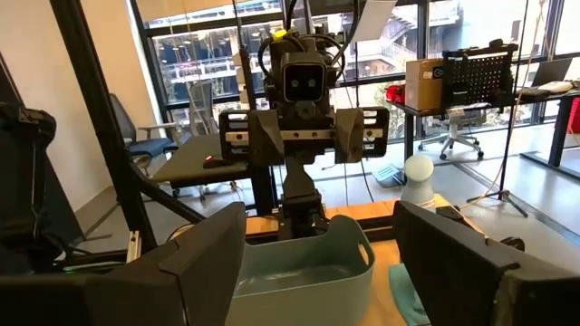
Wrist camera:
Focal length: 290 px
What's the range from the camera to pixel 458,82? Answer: Close to 2.1 meters.
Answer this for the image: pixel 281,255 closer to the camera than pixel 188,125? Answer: Yep.
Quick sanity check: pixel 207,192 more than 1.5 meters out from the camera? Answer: Yep.
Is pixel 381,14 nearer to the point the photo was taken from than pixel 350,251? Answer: Nope.
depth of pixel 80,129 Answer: That's 3.0 meters.
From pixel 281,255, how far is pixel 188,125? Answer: Roughly 3.3 meters in a straight line.
